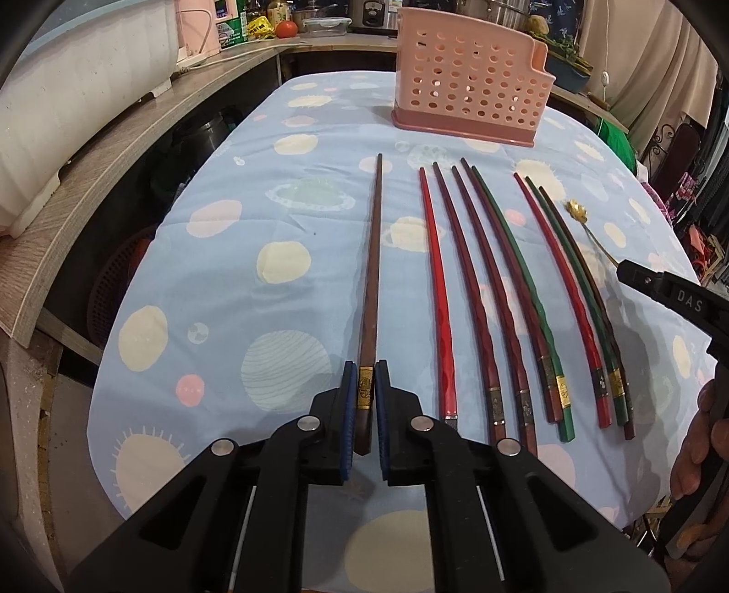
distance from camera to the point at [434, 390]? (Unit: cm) Maybe 13.3 cm.
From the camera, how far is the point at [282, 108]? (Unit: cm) Depth: 31.1 cm.
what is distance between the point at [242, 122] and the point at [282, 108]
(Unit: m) ~0.058 m
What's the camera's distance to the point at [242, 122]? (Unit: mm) Approximately 293 mm.
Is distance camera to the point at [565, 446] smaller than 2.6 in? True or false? False
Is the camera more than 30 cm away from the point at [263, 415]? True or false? False
